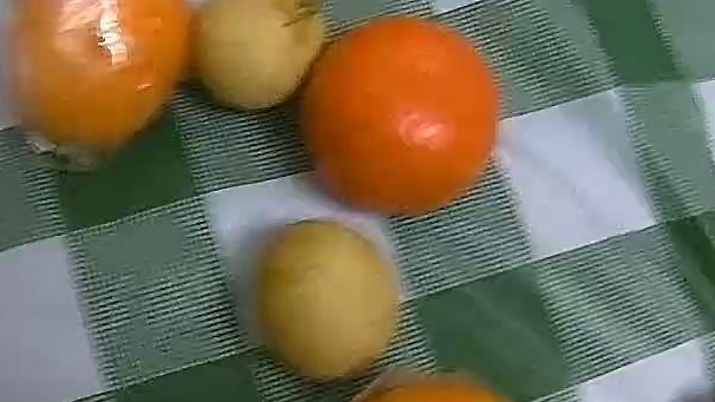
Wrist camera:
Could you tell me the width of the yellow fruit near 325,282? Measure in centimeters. Around 2.5 centimeters across.
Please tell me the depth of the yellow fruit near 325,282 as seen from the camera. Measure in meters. Somewhere near 0.150 meters.
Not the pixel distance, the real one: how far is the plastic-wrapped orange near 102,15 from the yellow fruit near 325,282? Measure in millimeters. It's about 61 millimeters.
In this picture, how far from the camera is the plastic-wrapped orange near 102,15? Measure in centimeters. Its depth is about 14.7 centimeters.
